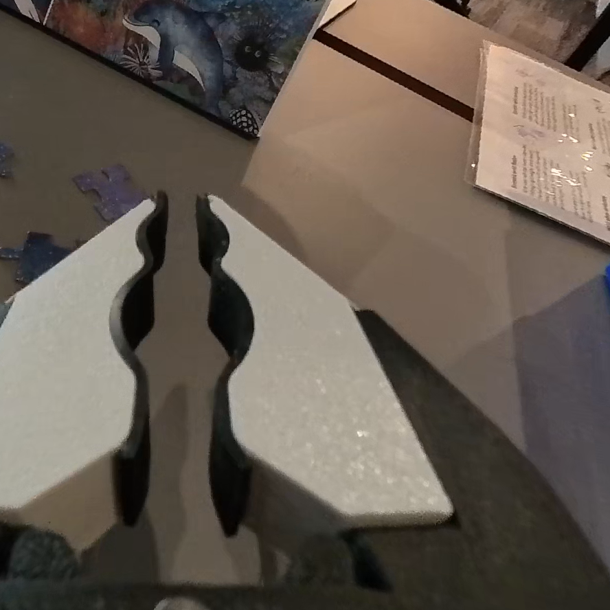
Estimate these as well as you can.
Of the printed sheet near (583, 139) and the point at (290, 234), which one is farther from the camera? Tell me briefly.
Farther: the printed sheet near (583, 139)
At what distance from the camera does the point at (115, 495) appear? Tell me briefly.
About 7.1cm.
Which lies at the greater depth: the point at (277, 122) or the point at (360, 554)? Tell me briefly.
The more distant is the point at (277, 122).
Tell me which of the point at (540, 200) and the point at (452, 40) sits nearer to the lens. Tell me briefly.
The point at (540, 200), I think.
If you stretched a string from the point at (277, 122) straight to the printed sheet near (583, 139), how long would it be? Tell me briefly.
It's about 23.7cm.
